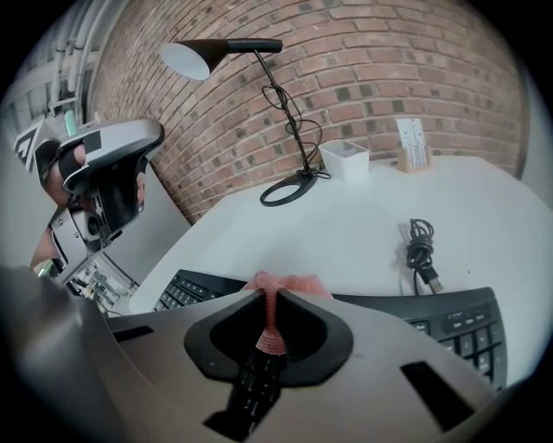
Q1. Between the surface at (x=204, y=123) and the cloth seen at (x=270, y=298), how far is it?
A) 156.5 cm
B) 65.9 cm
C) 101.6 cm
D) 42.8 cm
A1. B

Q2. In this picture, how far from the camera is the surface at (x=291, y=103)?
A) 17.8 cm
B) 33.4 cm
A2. B

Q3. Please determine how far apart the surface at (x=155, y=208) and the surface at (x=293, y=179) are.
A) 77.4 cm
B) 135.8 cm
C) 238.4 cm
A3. A

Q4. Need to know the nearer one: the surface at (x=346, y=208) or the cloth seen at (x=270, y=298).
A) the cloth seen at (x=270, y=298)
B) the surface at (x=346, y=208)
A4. A

